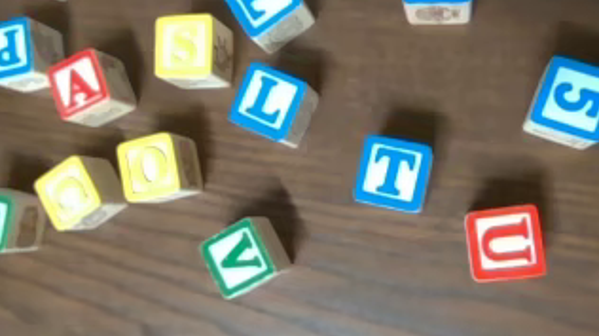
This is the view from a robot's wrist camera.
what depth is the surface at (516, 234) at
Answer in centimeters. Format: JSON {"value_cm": 26.0}
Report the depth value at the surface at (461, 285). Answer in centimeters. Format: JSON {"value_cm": 29.3}
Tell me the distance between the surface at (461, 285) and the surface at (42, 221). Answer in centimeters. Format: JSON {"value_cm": 23.3}
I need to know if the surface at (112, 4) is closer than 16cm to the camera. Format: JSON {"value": false}
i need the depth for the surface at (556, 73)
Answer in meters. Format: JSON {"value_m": 0.261}
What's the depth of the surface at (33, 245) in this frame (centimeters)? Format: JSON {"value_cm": 34.8}
